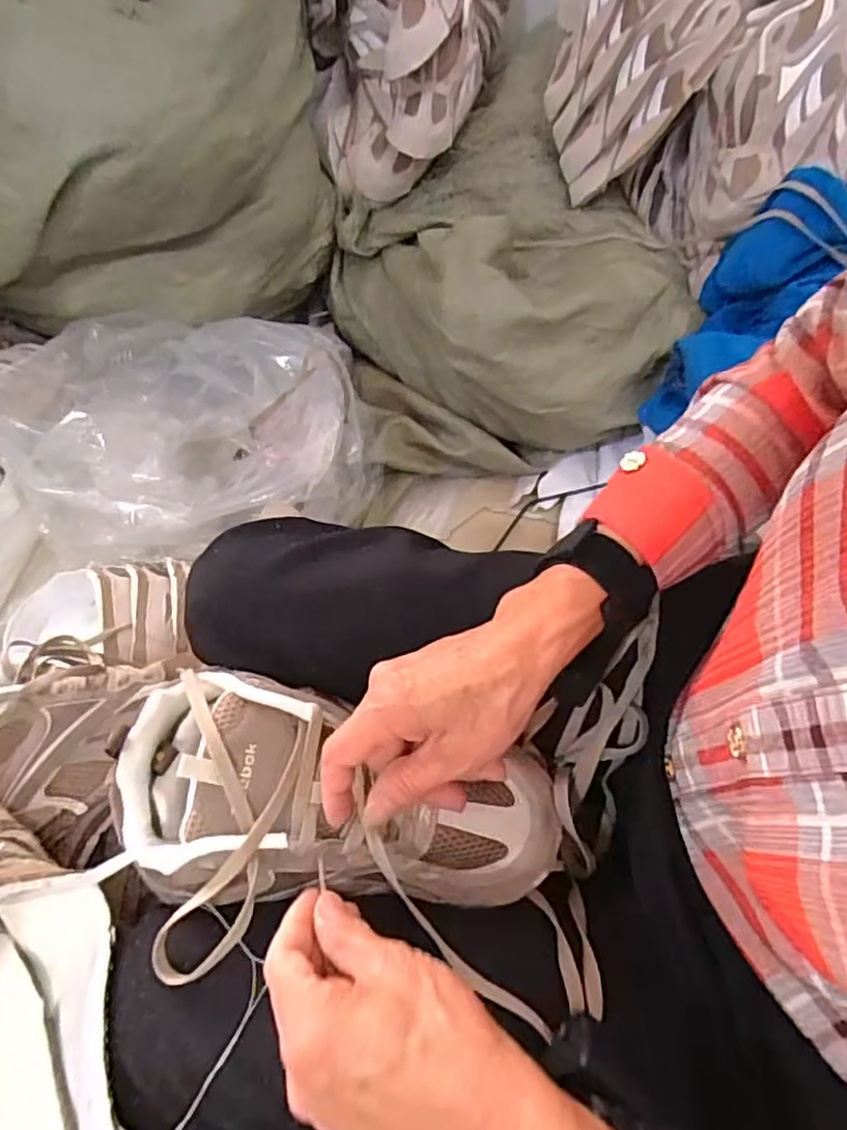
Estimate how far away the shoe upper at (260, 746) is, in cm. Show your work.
Opposite edges: (115, 786), (553, 789)
True span ≈ 23.5 cm
Apparent span = √((553 − 115)² + (789 − 786)²) = 438 px
Focal length ≈ 660 px
Depth = focal length × true span ÷ apparent span = 660 × 23.5 ÷ 438 = 35.4 cm
